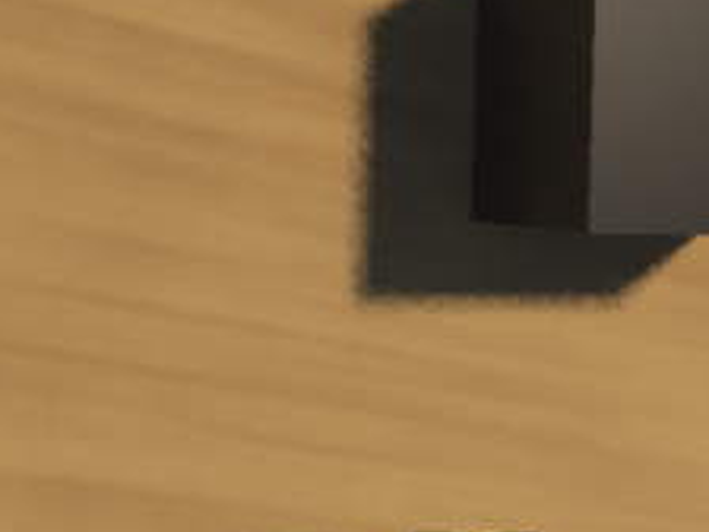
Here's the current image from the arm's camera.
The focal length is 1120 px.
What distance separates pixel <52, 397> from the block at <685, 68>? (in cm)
Around 8.1 centimeters
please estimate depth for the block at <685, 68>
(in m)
Around 0.112 meters
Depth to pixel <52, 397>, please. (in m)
Around 0.135 meters
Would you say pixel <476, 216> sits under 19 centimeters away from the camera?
Yes
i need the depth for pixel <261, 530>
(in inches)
Around 5.6 inches
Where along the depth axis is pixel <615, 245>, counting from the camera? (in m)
Around 0.151 meters
